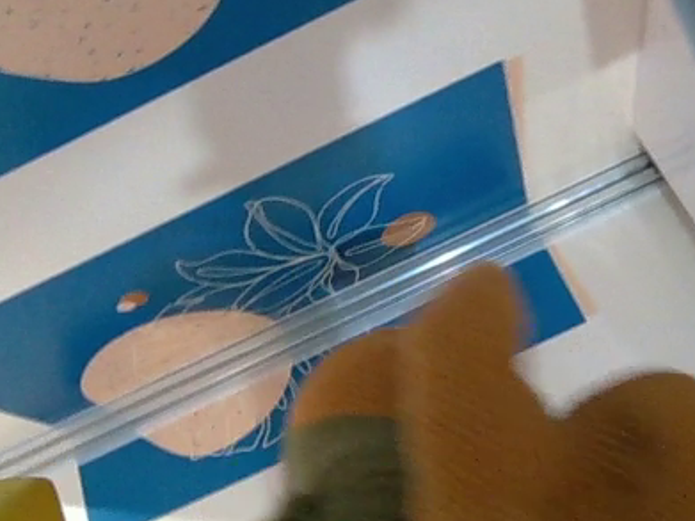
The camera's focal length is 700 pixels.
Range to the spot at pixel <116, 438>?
Approx. 33.7in

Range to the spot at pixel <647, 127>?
Approx. 26.4in

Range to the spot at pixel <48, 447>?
Approx. 33.8in

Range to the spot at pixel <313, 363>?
Approx. 32.2in

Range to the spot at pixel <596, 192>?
Approx. 30.6in

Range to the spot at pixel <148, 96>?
Approx. 19.2in

